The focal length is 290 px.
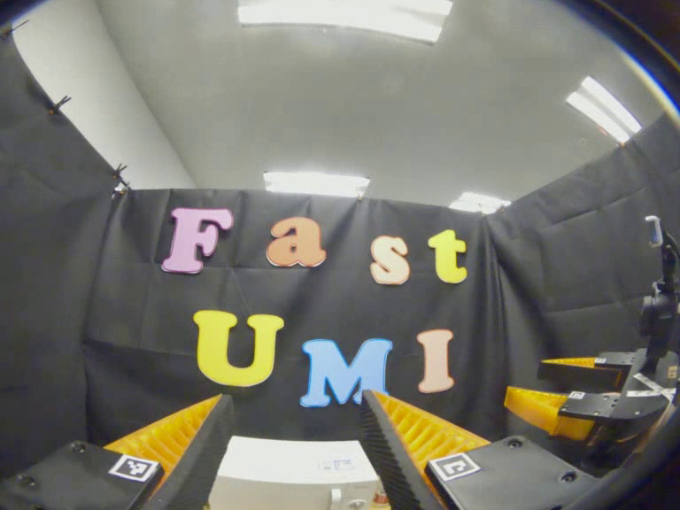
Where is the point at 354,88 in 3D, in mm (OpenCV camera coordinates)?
(198, -1743, 2181)

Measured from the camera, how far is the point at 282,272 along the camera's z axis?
1.135 metres

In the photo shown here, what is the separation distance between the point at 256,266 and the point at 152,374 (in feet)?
2.201

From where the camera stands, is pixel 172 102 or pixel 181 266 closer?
pixel 181 266

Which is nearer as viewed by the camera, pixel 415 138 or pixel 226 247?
pixel 226 247

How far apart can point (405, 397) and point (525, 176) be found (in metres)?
3.427

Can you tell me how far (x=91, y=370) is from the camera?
70.1cm

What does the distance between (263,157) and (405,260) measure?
8.362ft

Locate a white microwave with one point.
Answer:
(297, 488)

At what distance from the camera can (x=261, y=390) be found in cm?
93.5

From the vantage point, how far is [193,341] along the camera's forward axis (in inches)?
36.61

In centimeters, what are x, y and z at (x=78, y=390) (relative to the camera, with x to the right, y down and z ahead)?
(-100.1, 60.5, 60.9)

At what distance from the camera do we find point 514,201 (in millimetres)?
1271

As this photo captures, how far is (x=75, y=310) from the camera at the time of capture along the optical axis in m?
0.733

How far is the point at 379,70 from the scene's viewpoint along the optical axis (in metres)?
1.968

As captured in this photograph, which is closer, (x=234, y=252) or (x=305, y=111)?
(x=234, y=252)

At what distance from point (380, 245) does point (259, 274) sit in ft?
1.798

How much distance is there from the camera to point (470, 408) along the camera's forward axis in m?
1.005
